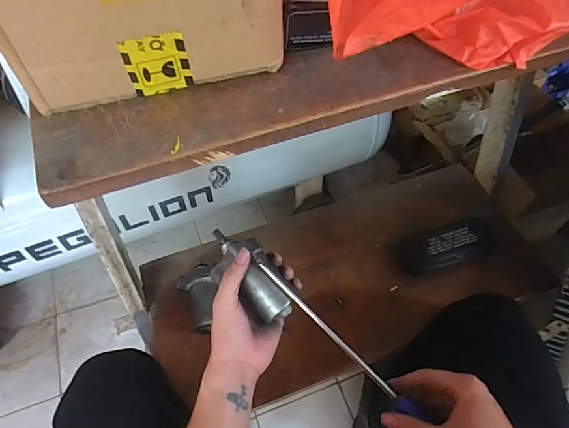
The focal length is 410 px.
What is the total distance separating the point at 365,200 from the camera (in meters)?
0.727

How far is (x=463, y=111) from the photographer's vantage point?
3.813ft

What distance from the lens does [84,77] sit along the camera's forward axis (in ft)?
1.000

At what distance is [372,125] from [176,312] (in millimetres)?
569

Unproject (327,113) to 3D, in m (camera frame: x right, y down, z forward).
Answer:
(0.034, -0.080, 0.329)

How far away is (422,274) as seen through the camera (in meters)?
0.663

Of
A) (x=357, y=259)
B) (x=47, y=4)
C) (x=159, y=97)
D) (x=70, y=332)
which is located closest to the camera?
(x=47, y=4)

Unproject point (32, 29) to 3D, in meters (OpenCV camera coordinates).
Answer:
(-0.164, -0.121, 0.265)

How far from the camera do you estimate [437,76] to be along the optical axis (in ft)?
1.148

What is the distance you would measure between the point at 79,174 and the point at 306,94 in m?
0.185

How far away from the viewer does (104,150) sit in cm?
30.2

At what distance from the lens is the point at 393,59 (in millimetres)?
363

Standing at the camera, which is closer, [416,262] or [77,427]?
[77,427]

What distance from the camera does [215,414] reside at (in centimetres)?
39.2

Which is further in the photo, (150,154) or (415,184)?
(415,184)

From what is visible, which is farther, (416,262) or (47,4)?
(416,262)

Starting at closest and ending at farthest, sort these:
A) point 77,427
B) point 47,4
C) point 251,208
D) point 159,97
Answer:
point 47,4
point 159,97
point 77,427
point 251,208

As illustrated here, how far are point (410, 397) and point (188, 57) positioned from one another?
0.374 metres

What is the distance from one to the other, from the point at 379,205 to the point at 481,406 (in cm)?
39.7

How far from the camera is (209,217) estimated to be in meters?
1.129

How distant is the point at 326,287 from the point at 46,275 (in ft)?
2.586

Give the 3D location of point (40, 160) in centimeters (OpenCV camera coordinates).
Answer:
(-17.7, -3.9, 29.6)

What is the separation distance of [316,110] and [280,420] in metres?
0.774
